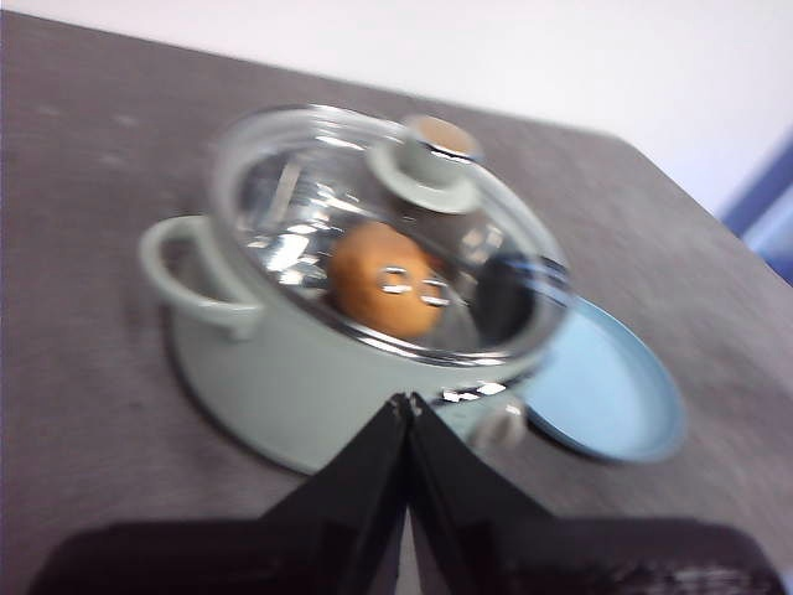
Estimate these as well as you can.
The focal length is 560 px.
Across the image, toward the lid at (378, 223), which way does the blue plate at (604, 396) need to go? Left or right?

Left

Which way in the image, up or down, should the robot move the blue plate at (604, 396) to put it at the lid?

Up

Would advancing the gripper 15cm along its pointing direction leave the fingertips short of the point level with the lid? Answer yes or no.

Yes

